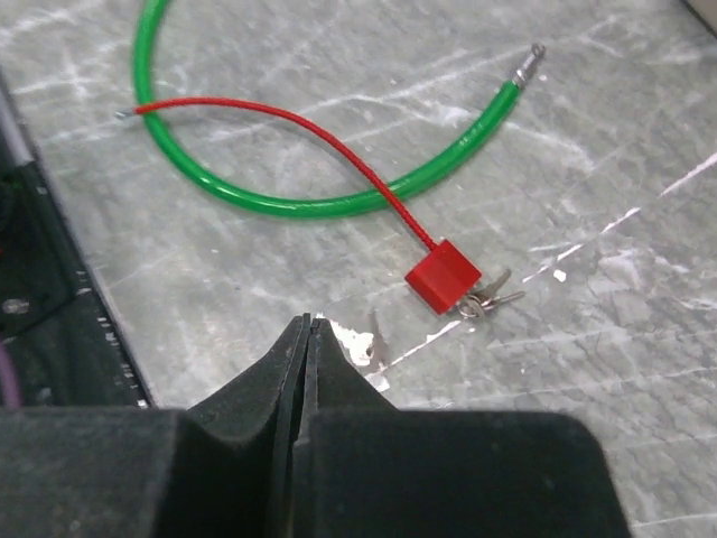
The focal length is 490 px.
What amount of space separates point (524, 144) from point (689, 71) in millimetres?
107

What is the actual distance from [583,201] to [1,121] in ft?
1.397

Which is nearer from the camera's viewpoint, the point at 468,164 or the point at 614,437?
the point at 614,437

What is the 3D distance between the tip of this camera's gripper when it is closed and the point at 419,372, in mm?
162

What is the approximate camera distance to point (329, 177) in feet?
1.058

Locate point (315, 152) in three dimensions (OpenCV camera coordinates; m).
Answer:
(-0.030, -0.078, 0.327)

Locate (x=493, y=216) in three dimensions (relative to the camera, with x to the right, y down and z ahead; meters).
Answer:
(0.083, -0.032, 0.306)

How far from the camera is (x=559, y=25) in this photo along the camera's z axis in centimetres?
32.2

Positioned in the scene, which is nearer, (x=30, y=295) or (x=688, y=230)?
(x=688, y=230)

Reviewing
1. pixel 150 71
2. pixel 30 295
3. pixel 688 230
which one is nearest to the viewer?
pixel 688 230

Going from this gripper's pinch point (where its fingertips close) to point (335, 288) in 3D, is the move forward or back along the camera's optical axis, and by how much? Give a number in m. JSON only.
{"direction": "forward", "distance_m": 0.161}

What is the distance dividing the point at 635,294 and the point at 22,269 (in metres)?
0.399

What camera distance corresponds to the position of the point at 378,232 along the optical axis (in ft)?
1.026

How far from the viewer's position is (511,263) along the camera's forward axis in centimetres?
30.0

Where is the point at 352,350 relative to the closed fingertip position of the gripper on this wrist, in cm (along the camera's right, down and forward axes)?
(1.1, 3.2, 15.2)

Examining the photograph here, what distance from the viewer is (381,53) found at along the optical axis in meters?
0.333

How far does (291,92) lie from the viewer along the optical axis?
336 millimetres

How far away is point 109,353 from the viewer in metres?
0.318

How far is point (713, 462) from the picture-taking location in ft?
0.889

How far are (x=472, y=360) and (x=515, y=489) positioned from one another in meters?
0.271

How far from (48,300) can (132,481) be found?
354mm

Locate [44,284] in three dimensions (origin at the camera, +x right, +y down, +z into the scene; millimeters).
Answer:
(-219, 10, 324)

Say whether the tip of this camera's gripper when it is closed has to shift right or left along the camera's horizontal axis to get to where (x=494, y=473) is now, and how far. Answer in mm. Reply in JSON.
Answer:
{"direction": "right", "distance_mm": 24}

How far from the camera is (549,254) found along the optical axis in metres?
0.298

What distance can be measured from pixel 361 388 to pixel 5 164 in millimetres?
378

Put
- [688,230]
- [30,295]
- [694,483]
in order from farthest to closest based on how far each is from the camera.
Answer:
[30,295] > [688,230] > [694,483]

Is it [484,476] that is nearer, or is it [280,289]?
[484,476]
